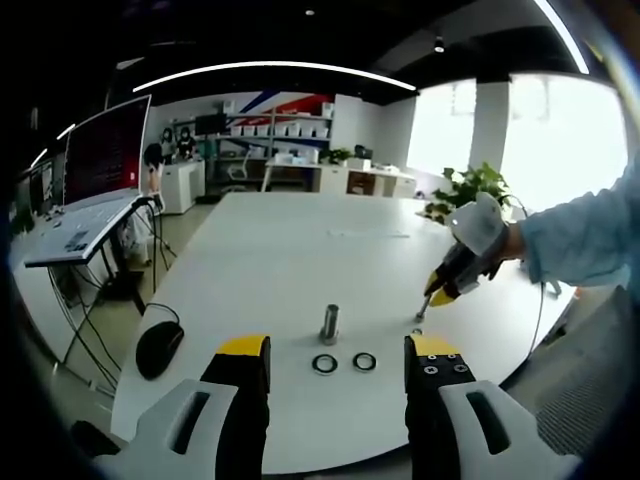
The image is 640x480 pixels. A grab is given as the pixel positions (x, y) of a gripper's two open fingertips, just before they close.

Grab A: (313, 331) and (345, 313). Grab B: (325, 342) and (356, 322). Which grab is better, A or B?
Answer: A

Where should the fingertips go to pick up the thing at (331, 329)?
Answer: [[317, 332], [343, 314]]

